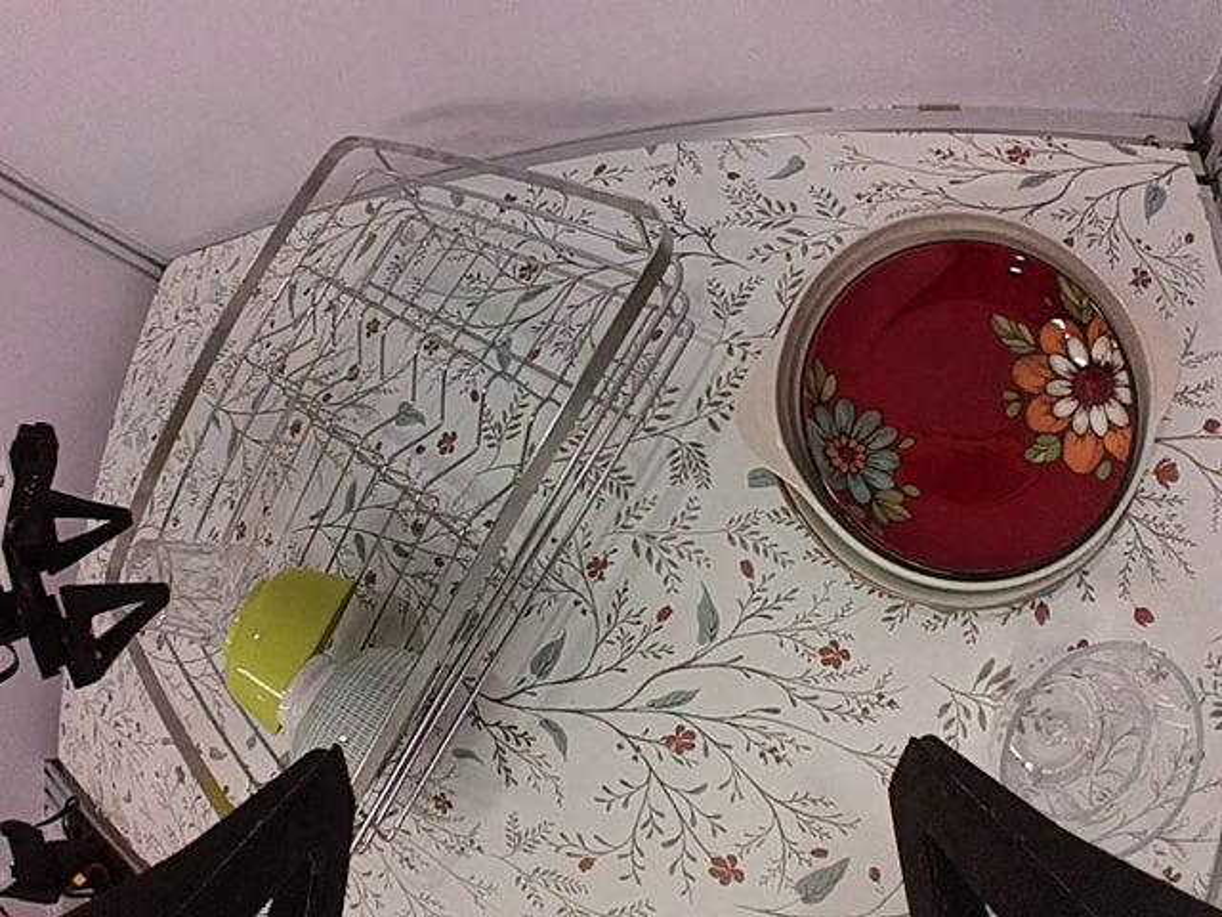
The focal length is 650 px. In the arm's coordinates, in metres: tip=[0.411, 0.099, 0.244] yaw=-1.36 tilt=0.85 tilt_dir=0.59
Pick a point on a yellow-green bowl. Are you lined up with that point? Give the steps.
Yellow-green bowl: pixel (291, 612)
Where the gripper would land, going straight down: (807, 698)
Offset right in the picture: about -0.257 m
Offset up in the picture: about 0.046 m
Picture right, in the arm's axes = (cos(yaw), sin(yaw)) = (cos(-1.36), sin(-1.36)) = (0.209, -0.978)
Picture up, in the arm's axes = (-sin(yaw), cos(yaw)) = (0.978, 0.209)
Move = offset right * picture right + offset up * picture up = -0.257 * (0.209, -0.978) + 0.046 * (0.978, 0.209) = (-0.009, 0.261) m
Goal = tip + move = (0.411, 0.099) + (-0.009, 0.261) = (0.402, 0.360) m
Length of the move = sqrt((-0.009)^2 + 0.261^2) = 0.261 m
Lined up (within 0.02 m)? 0.261 >= 0.02, so no
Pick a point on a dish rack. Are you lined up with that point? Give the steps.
Dish rack: pixel (443, 348)
Where the gripper would land, going straight down: (807, 698)
Offset right in the picture: about -0.231 m
Offset up in the picture: about 0.243 m
Picture right, in the arm's axes = (cos(yaw), sin(yaw)) = (cos(-1.36), sin(-1.36)) = (0.209, -0.978)
Picture up, in the arm's axes = (-sin(yaw), cos(yaw)) = (0.978, 0.209)
Move = offset right * picture right + offset up * picture up = -0.231 * (0.209, -0.978) + 0.243 * (0.978, 0.209) = (0.189, 0.277) m
Goal = tip + move = (0.411, 0.099) + (0.189, 0.277) = (0.600, 0.376) m
Length of the move = sqrt(0.189^2 + 0.277^2) = 0.335 m
Lined up (within 0.02 m)? 0.335 >= 0.02, so no
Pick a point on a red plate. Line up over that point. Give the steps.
Red plate: pixel (969, 400)
Where the gripper would land, going straight down: (807, 698)
Offset right in the picture: about 0.092 m
Offset up in the picture: about 0.125 m
Picture right, in the arm's axes = (cos(yaw), sin(yaw)) = (cos(-1.36), sin(-1.36)) = (0.209, -0.978)
Picture up, in the arm's axes = (-sin(yaw), cos(yaw)) = (0.978, 0.209)
Move = offset right * picture right + offset up * picture up = 0.092 * (0.209, -0.978) + 0.125 * (0.978, 0.209) = (0.141, -0.064) m
Goal = tip + move = (0.411, 0.099) + (0.141, -0.064) = (0.552, 0.035) m
Length of the move = sqrt(0.141^2 + (-0.064)^2) = 0.155 m
Lined up before the move (within 0.02 m)? 0.155 >= 0.02, so no
